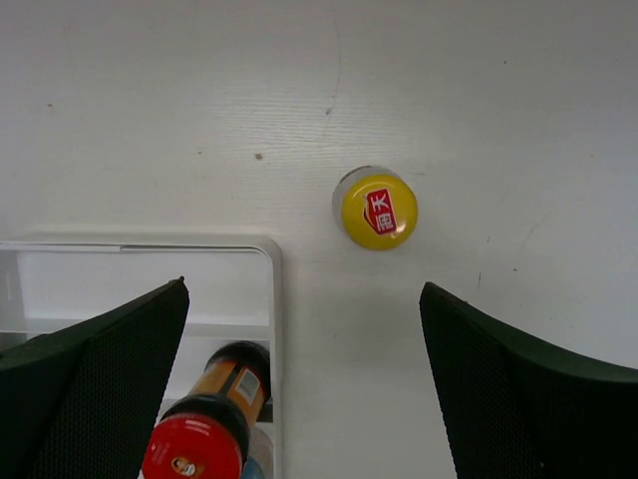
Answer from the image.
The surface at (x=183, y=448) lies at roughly 9.7 inches from the camera.
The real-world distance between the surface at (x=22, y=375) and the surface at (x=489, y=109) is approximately 14.1 inches.
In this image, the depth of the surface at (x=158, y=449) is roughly 9.7 inches.
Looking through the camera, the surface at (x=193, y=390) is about 11.6 inches away.
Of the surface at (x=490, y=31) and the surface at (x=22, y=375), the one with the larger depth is the surface at (x=490, y=31).
